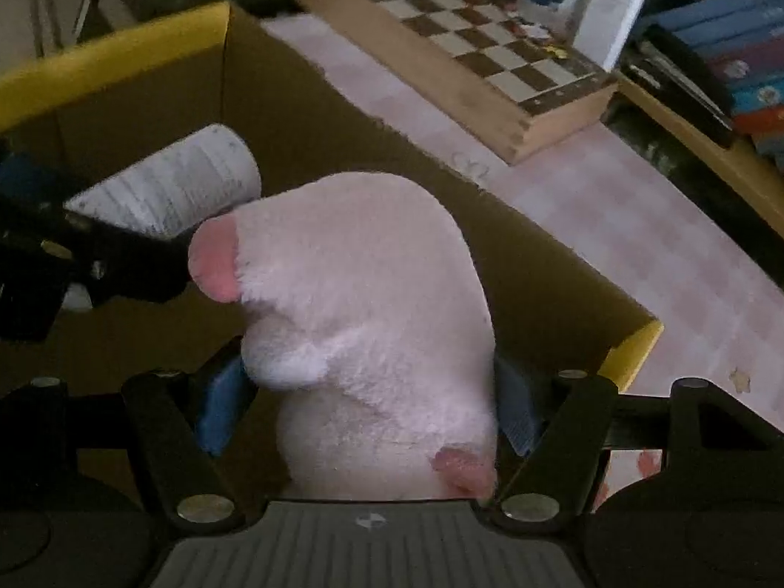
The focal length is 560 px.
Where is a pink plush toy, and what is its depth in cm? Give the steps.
Position in the image: (373, 317)
Opposite edges: (259, 387), (490, 308)
Span in the image = √((490 - 259)² + (387 - 308)²) = 244 px
True span ≈ 5.5 cm
Depth = focal length × true span / span in the image = 560 × 5.5 / 244 = 12.6 cm
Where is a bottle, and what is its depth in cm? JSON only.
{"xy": [181, 187], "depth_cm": 16.2}
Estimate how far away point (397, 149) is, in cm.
20.8
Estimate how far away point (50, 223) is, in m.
0.103
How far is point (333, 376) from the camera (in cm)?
11.5
